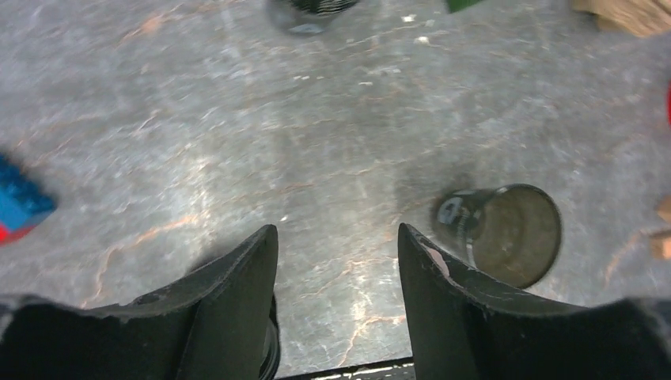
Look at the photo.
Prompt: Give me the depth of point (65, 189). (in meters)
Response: I'd say 0.282 m.

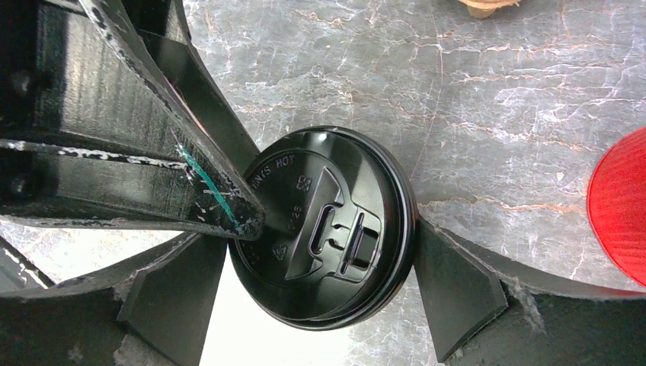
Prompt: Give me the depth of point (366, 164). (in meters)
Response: I'd say 0.123 m.

